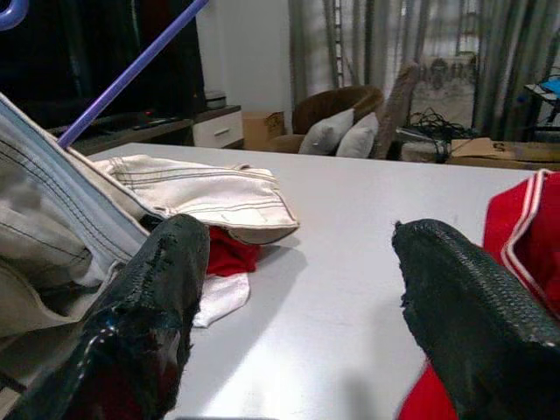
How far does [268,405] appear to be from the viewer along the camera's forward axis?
248 mm

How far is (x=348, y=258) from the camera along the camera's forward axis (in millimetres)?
417

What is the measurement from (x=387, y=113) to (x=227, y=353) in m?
1.393

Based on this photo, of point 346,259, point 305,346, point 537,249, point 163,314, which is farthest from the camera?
point 346,259

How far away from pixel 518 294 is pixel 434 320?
0.020 metres

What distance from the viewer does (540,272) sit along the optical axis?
20.2 cm

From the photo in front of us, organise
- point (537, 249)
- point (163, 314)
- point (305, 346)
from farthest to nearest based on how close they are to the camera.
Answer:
point (305, 346)
point (537, 249)
point (163, 314)

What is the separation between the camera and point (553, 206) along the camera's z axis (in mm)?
200

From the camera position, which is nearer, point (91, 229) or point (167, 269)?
point (167, 269)

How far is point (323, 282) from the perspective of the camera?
0.377m

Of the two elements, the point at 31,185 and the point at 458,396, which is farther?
the point at 31,185

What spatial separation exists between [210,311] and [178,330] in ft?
0.868

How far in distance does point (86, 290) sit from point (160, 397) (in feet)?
1.005

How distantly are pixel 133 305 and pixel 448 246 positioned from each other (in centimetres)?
6.7

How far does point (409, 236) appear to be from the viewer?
91mm

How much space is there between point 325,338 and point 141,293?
265 millimetres

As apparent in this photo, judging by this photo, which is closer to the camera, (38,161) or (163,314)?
(163,314)

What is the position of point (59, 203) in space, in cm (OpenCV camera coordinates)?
(-16.0, -0.1, 25.6)

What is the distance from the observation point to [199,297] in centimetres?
9.1

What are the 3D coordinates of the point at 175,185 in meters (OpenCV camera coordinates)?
(-0.107, -0.020, 0.362)

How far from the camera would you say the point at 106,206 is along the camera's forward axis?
9.82 inches

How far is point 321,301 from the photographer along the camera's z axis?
1.143 ft

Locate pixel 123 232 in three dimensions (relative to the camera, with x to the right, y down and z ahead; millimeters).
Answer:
(-115, 20, 260)
